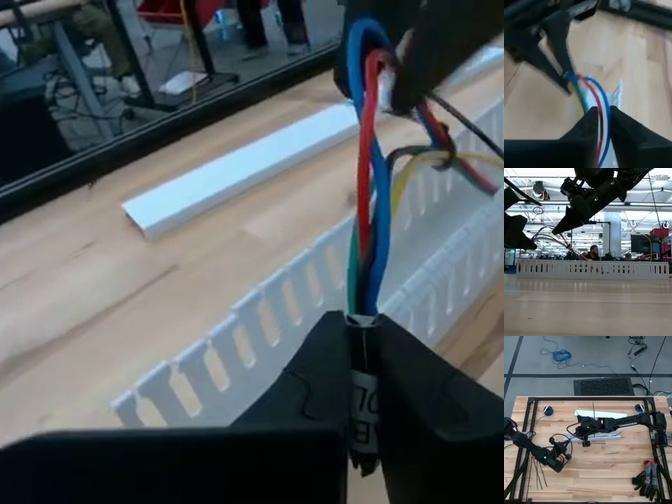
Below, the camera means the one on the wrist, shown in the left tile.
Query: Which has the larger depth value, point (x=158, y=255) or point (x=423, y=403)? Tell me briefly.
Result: The more distant is point (x=158, y=255).
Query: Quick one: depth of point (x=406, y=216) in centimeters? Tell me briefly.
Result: Maybe 25.9 centimeters.
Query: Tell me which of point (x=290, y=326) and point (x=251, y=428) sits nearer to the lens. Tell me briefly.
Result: Going with point (x=251, y=428).
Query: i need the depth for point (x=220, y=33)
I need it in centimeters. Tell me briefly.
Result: About 396.2 centimeters.
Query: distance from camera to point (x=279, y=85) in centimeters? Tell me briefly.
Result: I'd say 50.5 centimeters.
